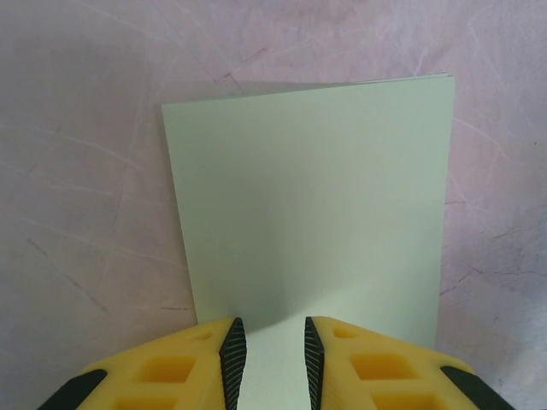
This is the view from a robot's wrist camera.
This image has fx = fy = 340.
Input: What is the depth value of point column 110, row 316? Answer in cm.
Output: 7.4
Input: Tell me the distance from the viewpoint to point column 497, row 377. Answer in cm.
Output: 19.1
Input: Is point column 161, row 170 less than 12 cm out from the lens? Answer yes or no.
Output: yes
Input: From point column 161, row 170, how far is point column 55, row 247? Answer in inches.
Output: 1.0
